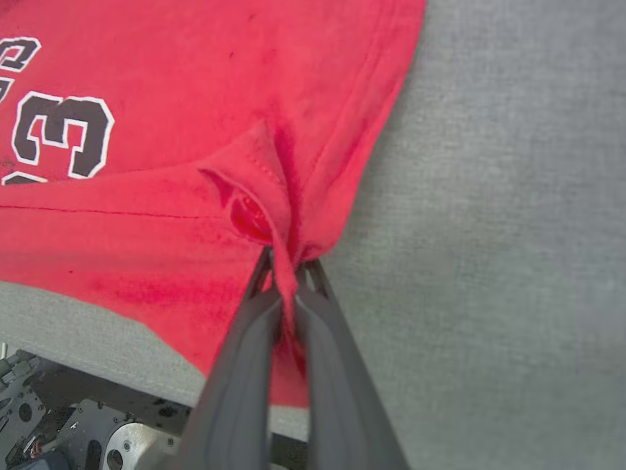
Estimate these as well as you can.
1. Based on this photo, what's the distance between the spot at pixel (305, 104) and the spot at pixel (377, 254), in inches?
roughly 2.9 inches
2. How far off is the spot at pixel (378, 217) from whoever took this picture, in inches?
roughly 5.5 inches
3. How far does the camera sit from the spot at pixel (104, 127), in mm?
roughly 164 millimetres
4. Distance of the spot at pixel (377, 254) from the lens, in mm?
roughly 141 millimetres
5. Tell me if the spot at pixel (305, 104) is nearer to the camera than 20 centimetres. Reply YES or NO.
YES
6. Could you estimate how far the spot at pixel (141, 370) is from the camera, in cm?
roughly 16.8 centimetres
